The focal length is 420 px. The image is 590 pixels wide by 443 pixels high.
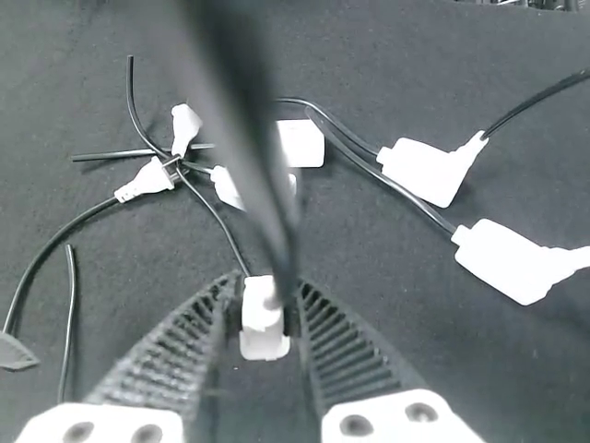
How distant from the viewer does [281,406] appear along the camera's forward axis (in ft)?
0.747

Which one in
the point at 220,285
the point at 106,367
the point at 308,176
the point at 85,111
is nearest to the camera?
the point at 220,285

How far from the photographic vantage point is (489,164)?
0.917 ft

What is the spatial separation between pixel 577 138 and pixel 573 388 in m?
0.162

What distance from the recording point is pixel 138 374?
0.086 m

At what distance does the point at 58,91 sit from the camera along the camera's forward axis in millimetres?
347

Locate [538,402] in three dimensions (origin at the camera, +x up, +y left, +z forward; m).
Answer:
(-0.097, -0.129, 0.217)

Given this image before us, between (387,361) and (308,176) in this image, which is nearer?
(387,361)

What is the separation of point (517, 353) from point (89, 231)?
10.80 inches

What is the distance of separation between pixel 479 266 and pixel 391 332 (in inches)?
2.46

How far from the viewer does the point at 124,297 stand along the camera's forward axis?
10.37 inches

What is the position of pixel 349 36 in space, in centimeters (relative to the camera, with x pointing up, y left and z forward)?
(14.5, -4.9, 34.1)

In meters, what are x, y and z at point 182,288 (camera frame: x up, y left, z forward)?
(-0.046, 0.067, 0.263)

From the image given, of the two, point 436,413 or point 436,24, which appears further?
point 436,24

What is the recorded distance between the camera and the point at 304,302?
11.3 centimetres

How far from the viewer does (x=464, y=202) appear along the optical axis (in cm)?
26.9

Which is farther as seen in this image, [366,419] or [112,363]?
[112,363]

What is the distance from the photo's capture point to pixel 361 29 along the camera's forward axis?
342mm

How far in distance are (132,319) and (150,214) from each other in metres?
0.072

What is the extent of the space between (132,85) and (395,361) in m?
0.323

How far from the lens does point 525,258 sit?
0.734ft

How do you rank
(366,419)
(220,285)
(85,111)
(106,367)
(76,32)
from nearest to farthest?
(366,419) → (220,285) → (106,367) → (85,111) → (76,32)

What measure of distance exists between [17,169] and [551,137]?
0.385 metres
